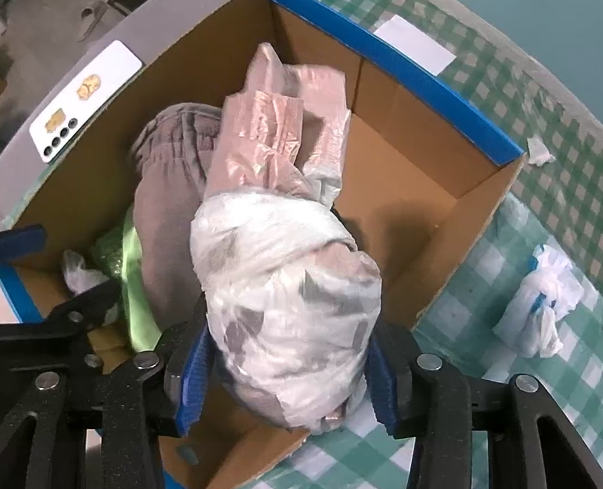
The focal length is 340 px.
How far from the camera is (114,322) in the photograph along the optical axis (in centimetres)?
26.7

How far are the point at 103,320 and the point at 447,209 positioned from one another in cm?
27.2

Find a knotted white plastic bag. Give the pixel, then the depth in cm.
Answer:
(539, 306), 23.3 cm

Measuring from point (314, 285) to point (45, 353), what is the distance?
0.12 metres

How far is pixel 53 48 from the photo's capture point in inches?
46.23

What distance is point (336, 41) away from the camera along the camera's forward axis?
0.22m

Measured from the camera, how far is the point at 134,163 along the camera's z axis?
23.5cm

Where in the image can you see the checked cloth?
(594,395)

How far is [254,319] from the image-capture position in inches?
3.34

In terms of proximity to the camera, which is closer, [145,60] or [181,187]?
[181,187]

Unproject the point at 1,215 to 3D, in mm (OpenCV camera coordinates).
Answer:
(-359, -23, 294)

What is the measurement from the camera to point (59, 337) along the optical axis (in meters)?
0.11

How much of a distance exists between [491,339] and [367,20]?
0.77 metres

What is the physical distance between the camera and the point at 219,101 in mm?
284

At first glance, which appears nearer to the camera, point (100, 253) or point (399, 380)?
point (399, 380)

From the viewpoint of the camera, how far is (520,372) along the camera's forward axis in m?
0.26

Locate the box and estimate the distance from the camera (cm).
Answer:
(411, 179), 28.6 cm

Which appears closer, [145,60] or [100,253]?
[100,253]

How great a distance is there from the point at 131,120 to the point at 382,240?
22.0 centimetres

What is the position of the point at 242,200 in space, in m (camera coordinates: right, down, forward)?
(-0.015, -0.011, 0.088)

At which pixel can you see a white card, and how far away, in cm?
(414,43), 67.9 cm
